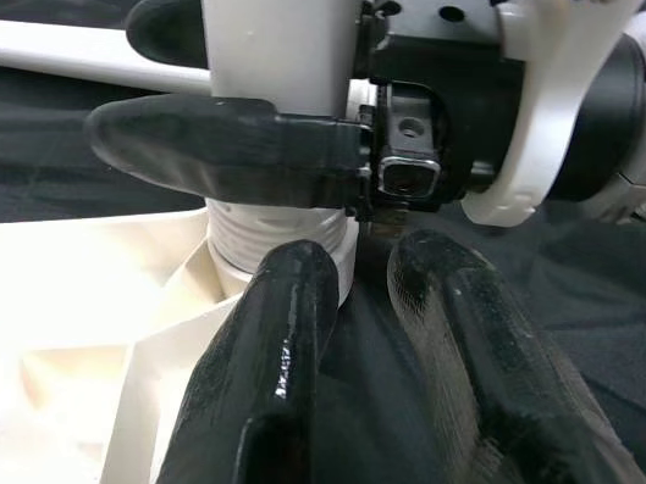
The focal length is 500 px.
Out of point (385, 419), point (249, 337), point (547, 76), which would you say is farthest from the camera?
point (385, 419)

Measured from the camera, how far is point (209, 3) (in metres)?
0.110

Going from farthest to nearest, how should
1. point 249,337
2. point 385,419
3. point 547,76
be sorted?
point 385,419 → point 547,76 → point 249,337

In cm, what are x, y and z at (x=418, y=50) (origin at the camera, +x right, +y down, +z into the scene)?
(2.1, -4.2, 10.7)

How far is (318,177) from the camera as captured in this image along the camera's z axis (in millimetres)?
112

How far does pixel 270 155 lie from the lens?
10.9cm

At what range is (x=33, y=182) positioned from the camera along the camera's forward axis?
255 millimetres

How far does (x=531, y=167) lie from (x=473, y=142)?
1.4 cm

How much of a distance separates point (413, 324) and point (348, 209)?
44 millimetres

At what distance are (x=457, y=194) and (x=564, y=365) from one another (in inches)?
2.72

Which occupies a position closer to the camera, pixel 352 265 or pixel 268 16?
pixel 268 16

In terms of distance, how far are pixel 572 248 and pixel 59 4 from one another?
0.411 metres

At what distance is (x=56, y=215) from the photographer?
23.8cm

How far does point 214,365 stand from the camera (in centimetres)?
6.7

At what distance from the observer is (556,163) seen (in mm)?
110

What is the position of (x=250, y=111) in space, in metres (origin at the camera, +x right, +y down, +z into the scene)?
(-0.016, -0.029, 0.108)

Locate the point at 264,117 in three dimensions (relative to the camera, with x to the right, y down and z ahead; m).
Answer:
(-0.013, -0.027, 0.108)

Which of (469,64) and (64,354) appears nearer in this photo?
(469,64)

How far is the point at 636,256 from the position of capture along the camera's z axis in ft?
0.706

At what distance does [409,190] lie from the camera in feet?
0.365

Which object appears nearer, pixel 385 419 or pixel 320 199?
pixel 320 199

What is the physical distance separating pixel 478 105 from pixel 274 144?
0.151 ft

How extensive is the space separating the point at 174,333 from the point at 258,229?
0.149 ft
